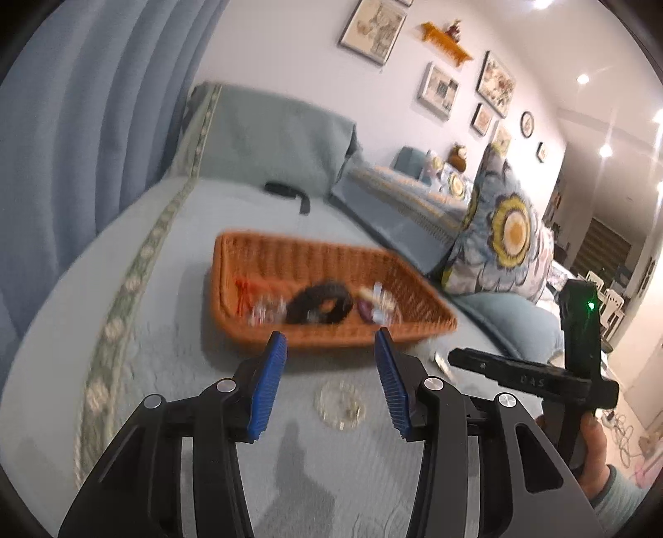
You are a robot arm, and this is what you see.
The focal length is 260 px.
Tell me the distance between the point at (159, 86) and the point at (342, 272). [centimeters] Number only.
74.5
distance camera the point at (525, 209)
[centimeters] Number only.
48.8
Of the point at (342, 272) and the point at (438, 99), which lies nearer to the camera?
point at (342, 272)
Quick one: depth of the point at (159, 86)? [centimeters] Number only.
45.4
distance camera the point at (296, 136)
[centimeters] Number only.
103.3
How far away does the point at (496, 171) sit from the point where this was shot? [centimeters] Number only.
47.0
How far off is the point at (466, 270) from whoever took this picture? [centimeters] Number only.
52.7
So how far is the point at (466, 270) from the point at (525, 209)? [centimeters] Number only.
23.6
